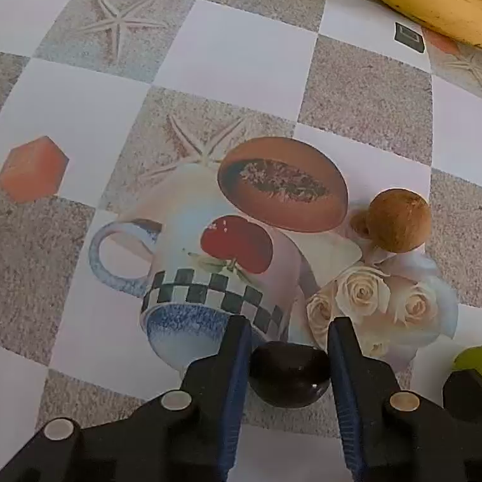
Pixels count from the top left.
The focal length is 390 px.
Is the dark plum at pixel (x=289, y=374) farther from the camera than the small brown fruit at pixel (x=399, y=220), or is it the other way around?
The small brown fruit.
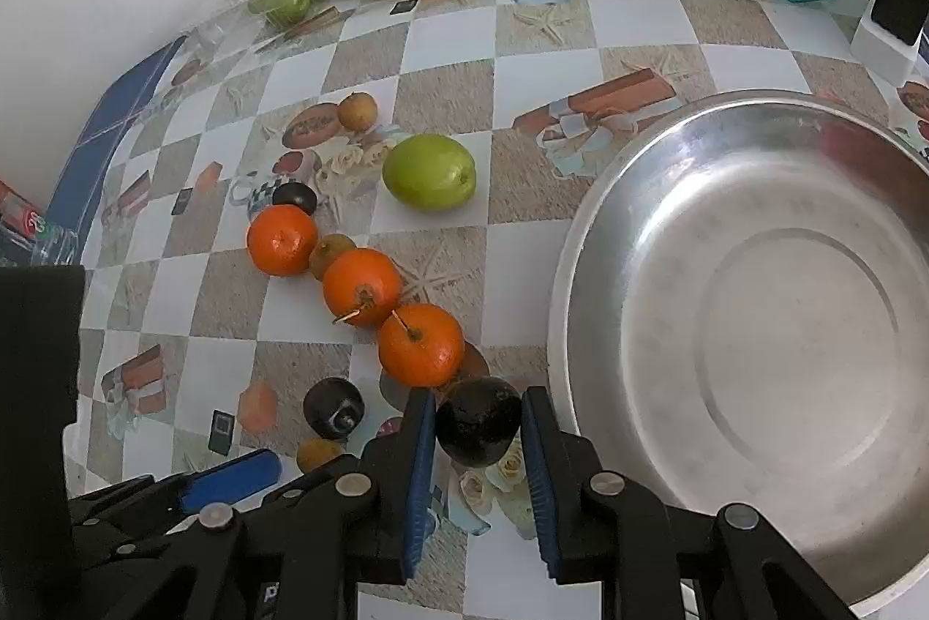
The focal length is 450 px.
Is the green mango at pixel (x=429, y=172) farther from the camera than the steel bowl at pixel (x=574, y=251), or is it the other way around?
The green mango.
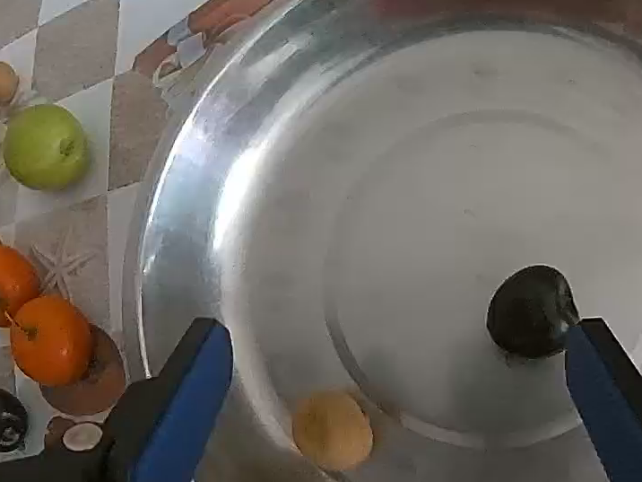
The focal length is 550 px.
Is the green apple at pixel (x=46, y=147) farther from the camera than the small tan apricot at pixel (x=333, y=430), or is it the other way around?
The green apple.
